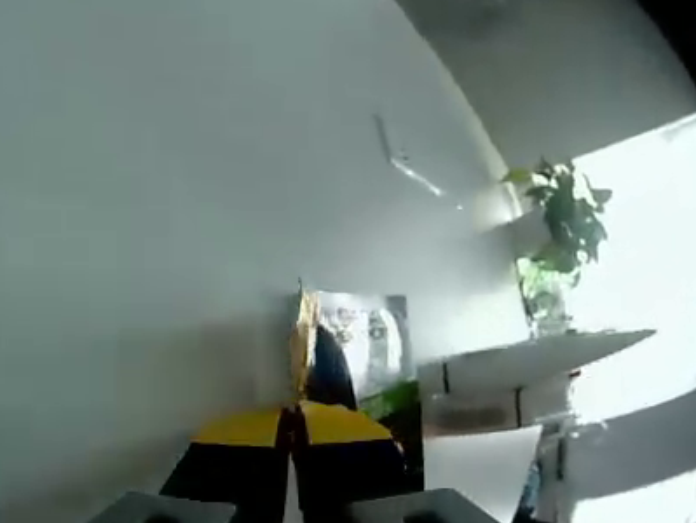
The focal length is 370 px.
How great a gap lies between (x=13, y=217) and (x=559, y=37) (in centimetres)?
312.4

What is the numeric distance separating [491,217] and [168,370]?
80.6 centimetres

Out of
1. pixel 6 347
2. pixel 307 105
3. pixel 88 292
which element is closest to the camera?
pixel 6 347

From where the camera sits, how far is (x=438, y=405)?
0.785 feet

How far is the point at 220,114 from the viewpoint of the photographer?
0.554 feet

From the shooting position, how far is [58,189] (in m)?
0.094

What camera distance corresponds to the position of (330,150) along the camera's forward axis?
25.2 centimetres

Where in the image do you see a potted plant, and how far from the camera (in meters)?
(555, 227), 0.988 meters

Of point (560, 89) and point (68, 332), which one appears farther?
point (560, 89)

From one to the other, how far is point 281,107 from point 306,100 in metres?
0.034

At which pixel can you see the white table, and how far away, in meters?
(39, 168), 0.088 meters

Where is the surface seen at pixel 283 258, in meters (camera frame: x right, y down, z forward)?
(-0.032, -0.001, 0.183)

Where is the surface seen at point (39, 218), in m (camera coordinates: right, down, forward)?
(-0.097, -0.012, 0.087)

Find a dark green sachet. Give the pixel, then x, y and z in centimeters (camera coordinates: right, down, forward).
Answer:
(365, 342), at (1.1, 4.9, 21.9)

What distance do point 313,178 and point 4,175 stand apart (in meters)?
0.172

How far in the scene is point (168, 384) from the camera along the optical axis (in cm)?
11.5

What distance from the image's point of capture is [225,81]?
0.177 metres

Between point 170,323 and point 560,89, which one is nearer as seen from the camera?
point 170,323

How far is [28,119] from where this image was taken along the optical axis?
85 mm

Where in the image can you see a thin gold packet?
(300,333)

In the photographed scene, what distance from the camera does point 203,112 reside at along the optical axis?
159 mm
